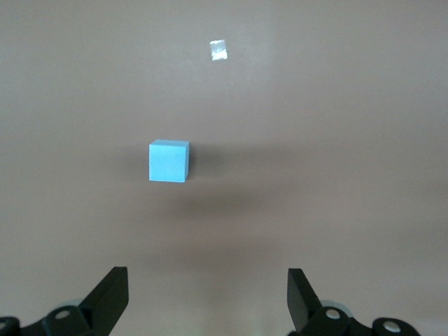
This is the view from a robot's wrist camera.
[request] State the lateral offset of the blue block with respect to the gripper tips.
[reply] left 8.3 centimeters
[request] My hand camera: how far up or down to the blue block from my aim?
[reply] up 6.5 centimeters
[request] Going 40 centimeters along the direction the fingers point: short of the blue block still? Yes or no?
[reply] no
